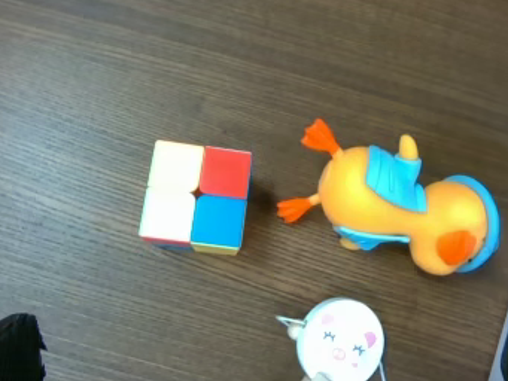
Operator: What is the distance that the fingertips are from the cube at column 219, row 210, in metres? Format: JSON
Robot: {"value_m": 0.146}
